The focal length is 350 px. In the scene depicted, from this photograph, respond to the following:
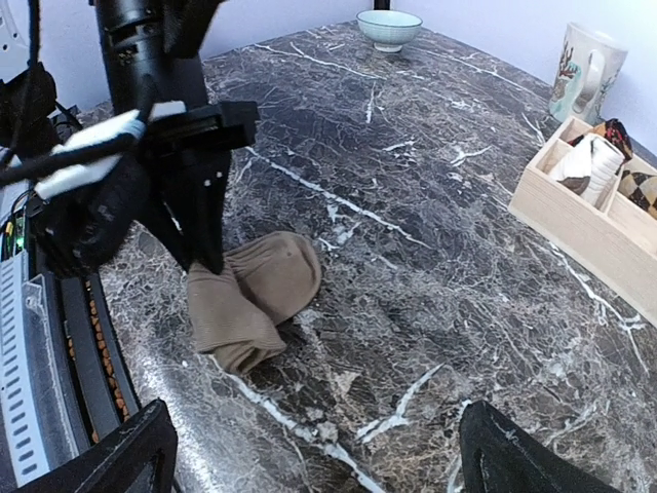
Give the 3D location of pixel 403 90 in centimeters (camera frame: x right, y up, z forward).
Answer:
(11.6, 21.3, 43.8)

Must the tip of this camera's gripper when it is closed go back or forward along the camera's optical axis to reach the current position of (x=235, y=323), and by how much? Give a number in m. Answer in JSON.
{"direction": "forward", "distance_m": 0.085}

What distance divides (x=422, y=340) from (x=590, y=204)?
0.176 metres

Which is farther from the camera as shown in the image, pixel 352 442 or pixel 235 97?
pixel 235 97

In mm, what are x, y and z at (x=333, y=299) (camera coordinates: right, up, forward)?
(10, -36, 245)

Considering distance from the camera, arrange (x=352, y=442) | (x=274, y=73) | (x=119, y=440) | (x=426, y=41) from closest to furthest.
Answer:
(x=119, y=440) < (x=352, y=442) < (x=274, y=73) < (x=426, y=41)

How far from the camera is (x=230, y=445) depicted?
183mm

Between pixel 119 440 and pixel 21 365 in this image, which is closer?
pixel 119 440

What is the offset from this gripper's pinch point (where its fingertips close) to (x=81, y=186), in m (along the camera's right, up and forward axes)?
(-0.082, 0.073, 0.008)

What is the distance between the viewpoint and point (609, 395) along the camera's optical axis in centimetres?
17.8

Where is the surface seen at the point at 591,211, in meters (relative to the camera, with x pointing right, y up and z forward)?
(0.216, 0.029, 0.219)

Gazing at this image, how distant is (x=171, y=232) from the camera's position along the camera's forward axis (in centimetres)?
19.1

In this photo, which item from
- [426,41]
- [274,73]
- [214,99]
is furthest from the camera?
[426,41]

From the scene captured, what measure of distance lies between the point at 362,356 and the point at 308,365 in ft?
0.116

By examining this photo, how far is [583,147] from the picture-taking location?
238mm

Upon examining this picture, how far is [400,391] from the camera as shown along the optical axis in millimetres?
201

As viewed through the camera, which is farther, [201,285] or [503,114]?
[503,114]

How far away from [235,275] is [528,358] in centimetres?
21.4

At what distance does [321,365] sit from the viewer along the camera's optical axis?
215mm

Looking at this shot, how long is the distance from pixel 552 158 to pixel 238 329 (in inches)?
12.08

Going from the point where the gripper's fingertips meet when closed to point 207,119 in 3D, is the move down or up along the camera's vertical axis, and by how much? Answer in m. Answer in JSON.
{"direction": "up", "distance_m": 0.113}

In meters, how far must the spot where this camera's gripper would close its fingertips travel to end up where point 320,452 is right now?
0.109

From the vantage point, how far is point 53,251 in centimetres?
9.8

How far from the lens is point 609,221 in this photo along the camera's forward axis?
0.692 feet

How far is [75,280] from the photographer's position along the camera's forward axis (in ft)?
0.858

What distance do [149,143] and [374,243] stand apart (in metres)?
0.181

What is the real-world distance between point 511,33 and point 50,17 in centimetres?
81.8
